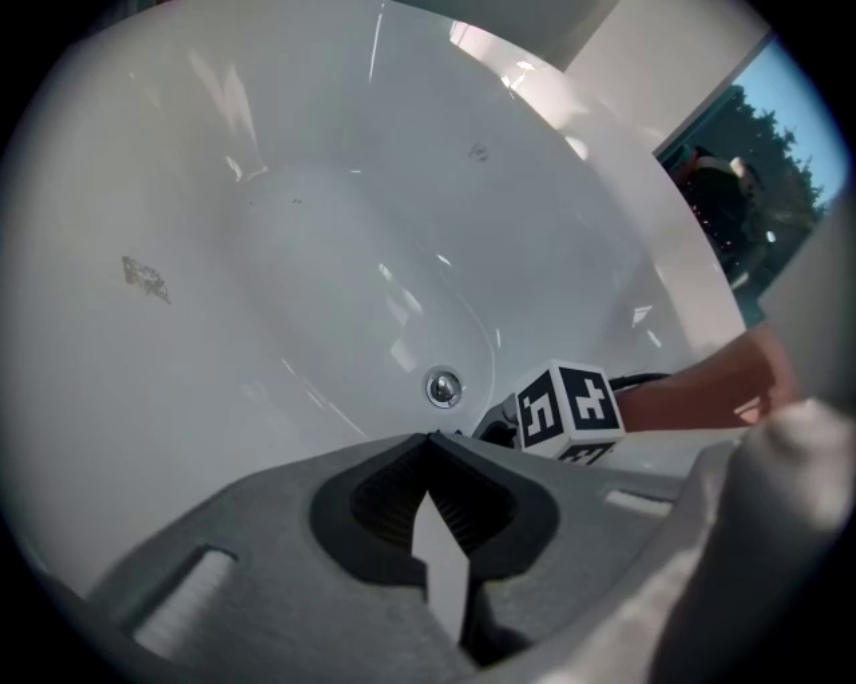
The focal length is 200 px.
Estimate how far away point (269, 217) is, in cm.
35.1
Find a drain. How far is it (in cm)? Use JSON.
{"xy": [443, 389], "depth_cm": 36.9}
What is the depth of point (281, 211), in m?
0.36
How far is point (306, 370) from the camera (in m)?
0.32
